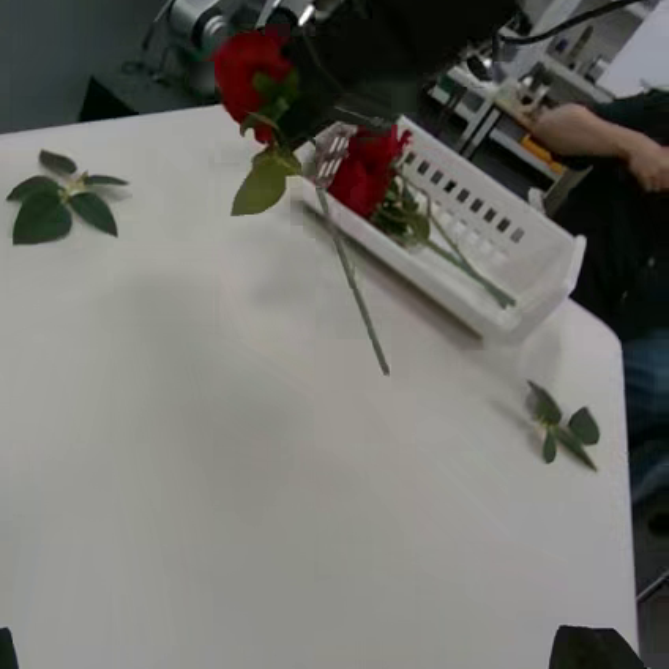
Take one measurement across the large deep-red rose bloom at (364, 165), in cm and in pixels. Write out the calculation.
Actual size ≈ 6.7 cm
Edges: (345, 157), (392, 177)
Apparent size = √((392 − 345)² + (177 − 157)²) = 51 px
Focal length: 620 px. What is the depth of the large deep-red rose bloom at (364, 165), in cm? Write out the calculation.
Distance = focal length × actual size / apparent size = 620 × 6.7 / 51 = 81.5 cm
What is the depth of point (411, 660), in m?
0.38
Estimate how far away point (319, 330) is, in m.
0.61
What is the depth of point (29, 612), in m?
0.30
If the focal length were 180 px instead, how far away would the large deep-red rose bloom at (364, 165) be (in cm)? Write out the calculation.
Distance = focal length × actual size / apparent size = 180 × 6.7 / 51 = 23.6 cm
